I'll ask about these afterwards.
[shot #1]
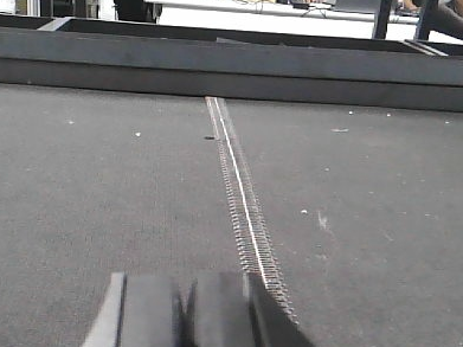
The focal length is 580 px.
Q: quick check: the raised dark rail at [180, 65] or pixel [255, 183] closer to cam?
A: Pixel [255, 183]
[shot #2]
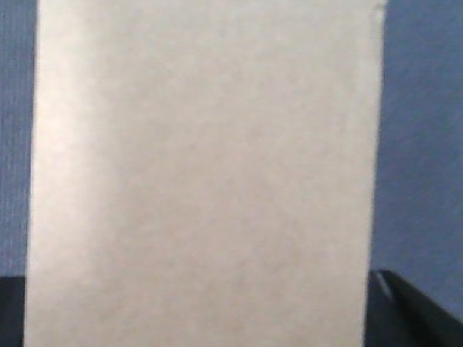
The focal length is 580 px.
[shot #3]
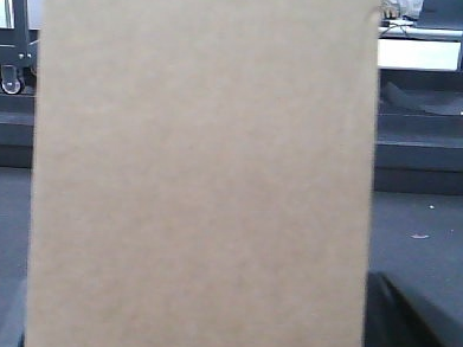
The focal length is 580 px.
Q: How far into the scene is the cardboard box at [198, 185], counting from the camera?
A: 0.083 m
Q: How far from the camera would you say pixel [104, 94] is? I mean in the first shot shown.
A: 0.873 m
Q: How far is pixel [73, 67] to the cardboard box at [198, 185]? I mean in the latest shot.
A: 0.024 m
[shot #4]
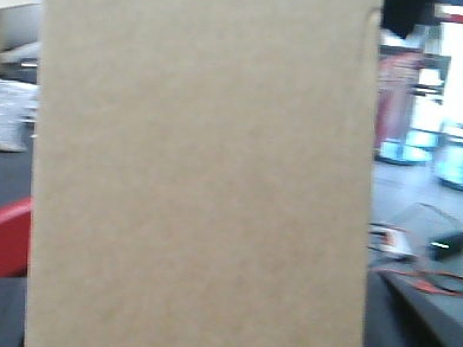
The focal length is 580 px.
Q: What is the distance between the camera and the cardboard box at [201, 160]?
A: 0.081 m
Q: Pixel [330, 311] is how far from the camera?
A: 0.083 m
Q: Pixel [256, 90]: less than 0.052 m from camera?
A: No
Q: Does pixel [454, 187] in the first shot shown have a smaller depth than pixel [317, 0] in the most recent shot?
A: No
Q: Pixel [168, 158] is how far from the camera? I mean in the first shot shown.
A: 0.633 m
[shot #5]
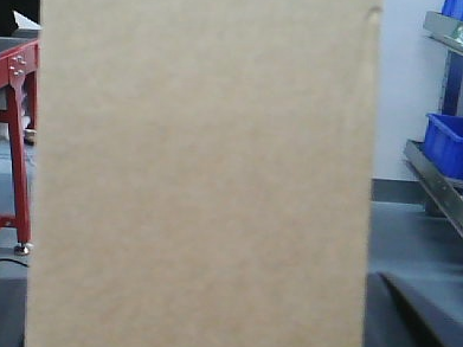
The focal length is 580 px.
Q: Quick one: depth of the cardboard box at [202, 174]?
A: 0.078 m
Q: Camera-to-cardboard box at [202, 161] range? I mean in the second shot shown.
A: 0.077 m
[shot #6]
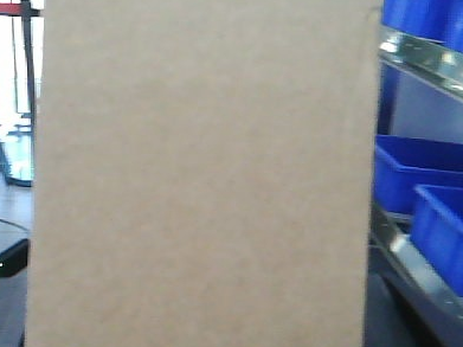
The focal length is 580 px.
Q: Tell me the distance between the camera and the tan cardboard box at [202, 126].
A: 0.080 m
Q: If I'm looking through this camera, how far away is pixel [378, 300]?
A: 0.096 m
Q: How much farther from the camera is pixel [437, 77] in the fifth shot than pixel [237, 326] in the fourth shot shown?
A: 2.461 m
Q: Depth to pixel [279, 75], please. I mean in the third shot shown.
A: 0.083 m
